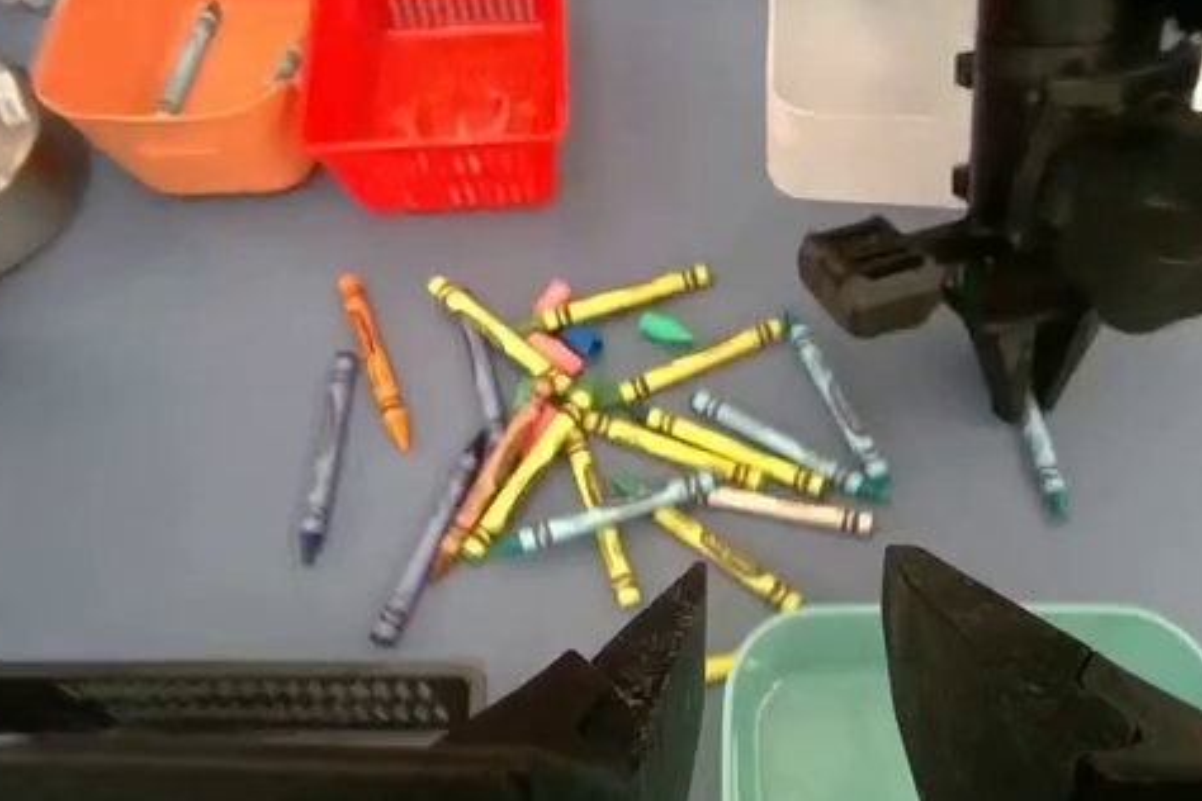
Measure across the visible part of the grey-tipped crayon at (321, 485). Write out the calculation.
Real span ≈ 9.1 cm
Edges: (306, 564), (348, 353)
Span in the image = √((348 − 306)² + (564 − 353)²) = 215 px
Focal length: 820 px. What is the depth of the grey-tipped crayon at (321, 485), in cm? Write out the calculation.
Depth = focal length × real span / span in the image = 820 × 9.1 / 215 = 34.7 cm
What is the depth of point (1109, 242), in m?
0.244
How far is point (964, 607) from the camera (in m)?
0.083
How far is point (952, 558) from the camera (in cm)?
32.8
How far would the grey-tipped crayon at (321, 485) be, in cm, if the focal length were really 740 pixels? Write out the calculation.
Depth = focal length × real span / span in the image = 740 × 9.1 / 215 = 31.3 cm
